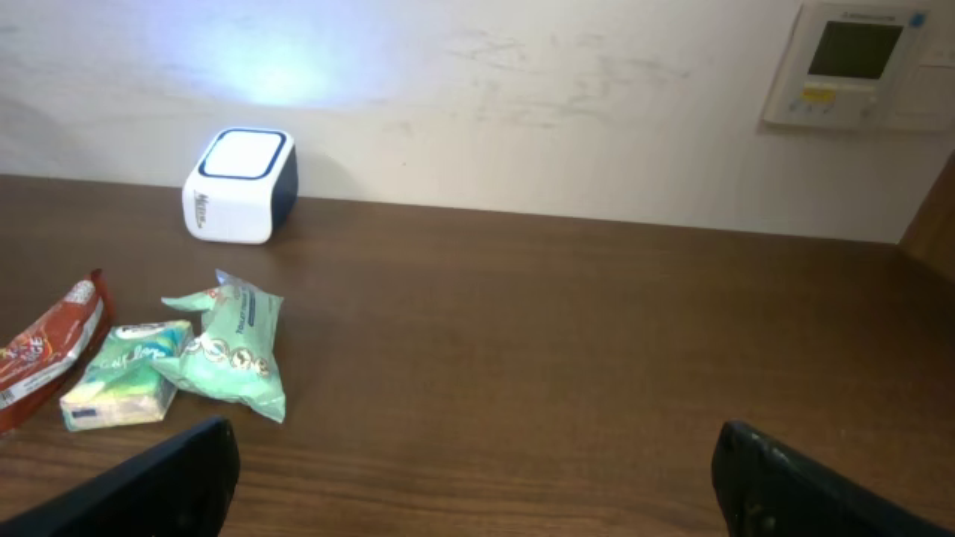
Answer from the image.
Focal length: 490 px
Suppose the red packet at (64, 334) gets carried past the green packet at (224, 370) to its far side. Would it go left or right across the image?
Right.
In a pixel editor, which arrow, left or right, would you hold to drag a marker placed on the red packet at (64, 334) over to the green packet at (224, 370)?
Right.
